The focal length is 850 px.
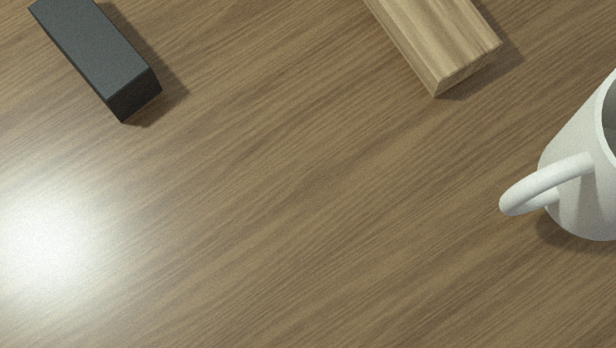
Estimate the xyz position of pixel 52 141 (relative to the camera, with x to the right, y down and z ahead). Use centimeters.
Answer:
(-14.5, -1.8, 48.2)

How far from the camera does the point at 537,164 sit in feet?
1.557

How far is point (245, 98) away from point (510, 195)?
0.545ft

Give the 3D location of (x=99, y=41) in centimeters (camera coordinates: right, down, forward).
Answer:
(-11.2, -7.1, 45.8)

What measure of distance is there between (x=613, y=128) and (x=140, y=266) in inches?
10.66

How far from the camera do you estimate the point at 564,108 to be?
0.483 meters

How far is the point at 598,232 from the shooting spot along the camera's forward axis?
44.6 cm

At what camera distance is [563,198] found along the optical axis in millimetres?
437

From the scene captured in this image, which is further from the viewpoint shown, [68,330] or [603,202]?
[68,330]

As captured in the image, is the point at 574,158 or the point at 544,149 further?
the point at 544,149

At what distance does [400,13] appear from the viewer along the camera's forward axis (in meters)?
0.471

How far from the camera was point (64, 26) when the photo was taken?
1.511 feet

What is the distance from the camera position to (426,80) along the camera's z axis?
47.9 cm

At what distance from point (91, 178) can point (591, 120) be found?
26.6cm

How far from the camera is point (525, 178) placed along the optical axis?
0.391m

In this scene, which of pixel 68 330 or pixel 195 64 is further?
pixel 195 64

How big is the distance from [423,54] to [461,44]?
0.071 feet

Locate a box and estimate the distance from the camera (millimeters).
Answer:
[96, 49], 457 millimeters

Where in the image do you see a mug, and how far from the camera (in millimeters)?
(603,179), 384 millimeters
